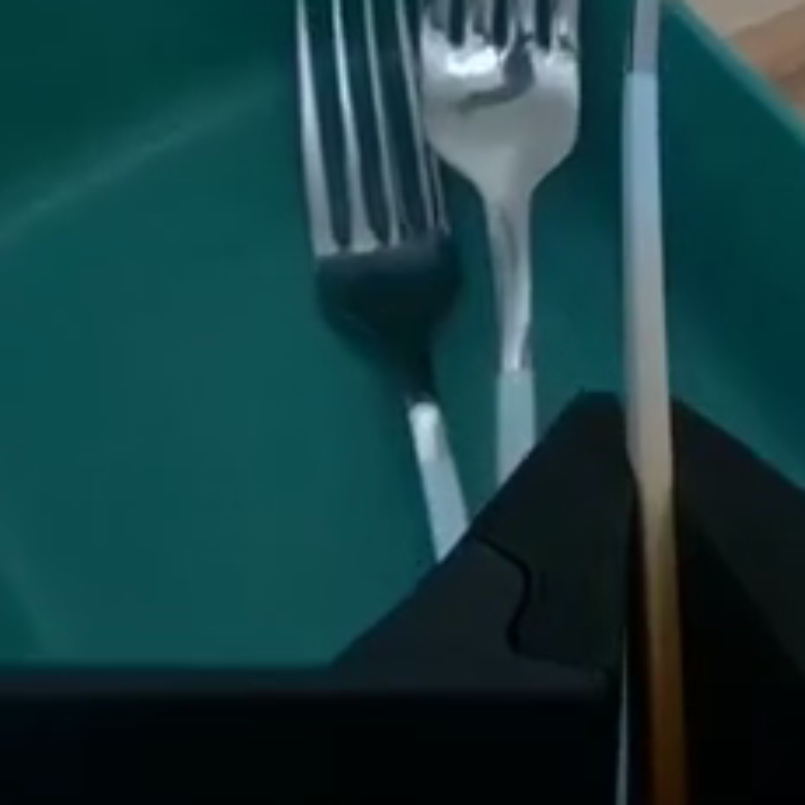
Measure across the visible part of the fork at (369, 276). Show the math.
True span ≈ 2.3 cm
Edge pixels: (316, 284), (458, 263)
Apparent span = √((458 − 316)² + (284 − 263)²) = 144 px
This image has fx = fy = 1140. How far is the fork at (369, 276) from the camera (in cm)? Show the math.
Depth = focal length × true span / apparent span = 1140 × 2.3 / 144 = 18.2 cm
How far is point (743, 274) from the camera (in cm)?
18.8
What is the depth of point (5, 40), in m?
0.17
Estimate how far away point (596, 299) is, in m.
0.20
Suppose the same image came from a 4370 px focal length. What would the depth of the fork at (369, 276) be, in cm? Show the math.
Depth = focal length × true span / apparent span = 4370 × 2.3 / 144 = 69.8 cm
